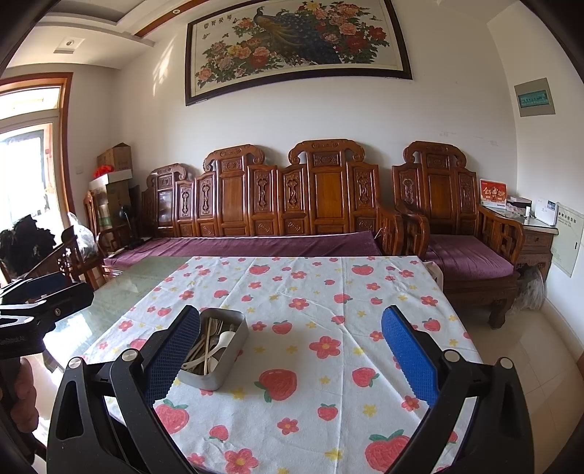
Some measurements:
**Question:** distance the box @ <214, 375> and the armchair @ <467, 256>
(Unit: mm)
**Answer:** My estimate is 1244 mm.

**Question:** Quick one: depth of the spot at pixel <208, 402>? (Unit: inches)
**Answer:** The camera is 13.0 in from the spot at pixel <208, 402>.

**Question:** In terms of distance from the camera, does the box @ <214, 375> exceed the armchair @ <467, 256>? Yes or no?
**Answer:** No

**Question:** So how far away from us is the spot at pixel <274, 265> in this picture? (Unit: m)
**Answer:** The spot at pixel <274, 265> sits about 0.876 m away.

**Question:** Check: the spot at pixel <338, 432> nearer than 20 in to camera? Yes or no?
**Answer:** Yes

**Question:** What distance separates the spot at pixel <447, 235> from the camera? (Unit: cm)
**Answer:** I'd estimate 126.0 cm.

